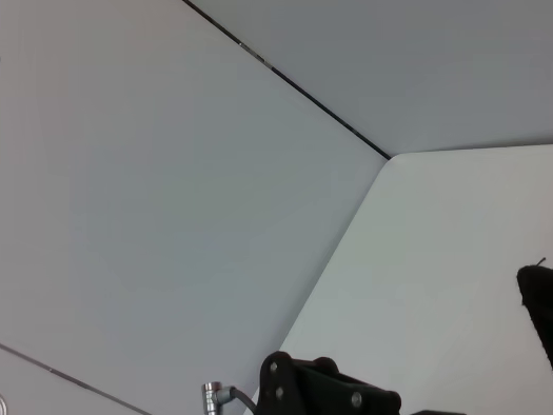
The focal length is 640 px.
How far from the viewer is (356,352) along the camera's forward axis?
610mm

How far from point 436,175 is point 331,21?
201mm

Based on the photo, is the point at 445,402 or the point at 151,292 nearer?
the point at 445,402

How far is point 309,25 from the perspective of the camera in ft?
1.96

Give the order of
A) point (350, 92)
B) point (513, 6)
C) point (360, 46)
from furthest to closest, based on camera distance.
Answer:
point (350, 92)
point (360, 46)
point (513, 6)

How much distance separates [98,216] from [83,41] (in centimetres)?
17.6

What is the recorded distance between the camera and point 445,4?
1.526 feet

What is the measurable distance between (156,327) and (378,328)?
0.808 ft

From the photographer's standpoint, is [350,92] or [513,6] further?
[350,92]

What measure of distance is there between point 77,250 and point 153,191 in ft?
0.32

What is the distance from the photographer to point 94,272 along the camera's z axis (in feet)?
2.19

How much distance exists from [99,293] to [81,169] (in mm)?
131

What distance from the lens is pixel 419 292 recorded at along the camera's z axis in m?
0.58

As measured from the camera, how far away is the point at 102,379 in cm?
67.8

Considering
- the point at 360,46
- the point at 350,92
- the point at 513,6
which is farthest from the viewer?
the point at 350,92

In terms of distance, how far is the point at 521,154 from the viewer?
57.3 cm

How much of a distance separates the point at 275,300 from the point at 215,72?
269 millimetres

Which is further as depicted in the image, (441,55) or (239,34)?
(239,34)

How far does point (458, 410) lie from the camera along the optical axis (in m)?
0.47

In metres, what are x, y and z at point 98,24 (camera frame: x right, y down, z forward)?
(-0.179, -0.184, 0.649)

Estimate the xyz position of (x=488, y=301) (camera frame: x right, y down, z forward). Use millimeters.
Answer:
(167, 74, 504)

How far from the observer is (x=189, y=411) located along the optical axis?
0.72 metres

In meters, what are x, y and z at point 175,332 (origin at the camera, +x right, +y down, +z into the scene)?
(-0.112, 0.138, 0.704)
